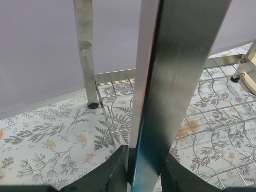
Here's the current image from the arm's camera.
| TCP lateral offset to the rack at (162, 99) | right by 0.7 centimeters |
